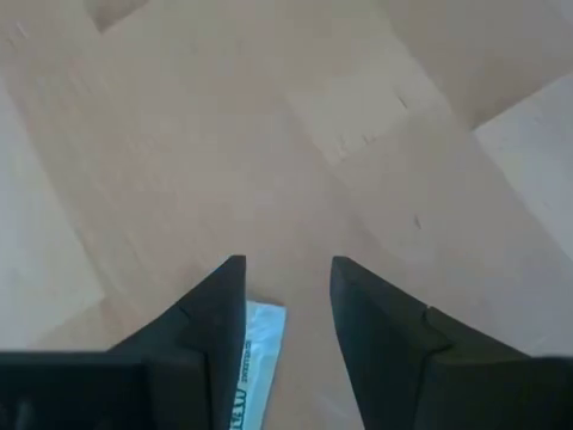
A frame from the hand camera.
Q: Please compute the straight-line distance between the sachet at <253, 363> and the spot at <307, 286>. Use m.
A: ~0.030 m
Q: Looking at this photo, what's the depth of the sachet at <253, 363> in m?
A: ~0.121 m
Q: What distance is the spot at <4, 196> from the camera at in m?
A: ~0.140 m
Q: What depth would a depth sensor at the camera report for the spot at <350, 177> in m?
A: ~0.129 m
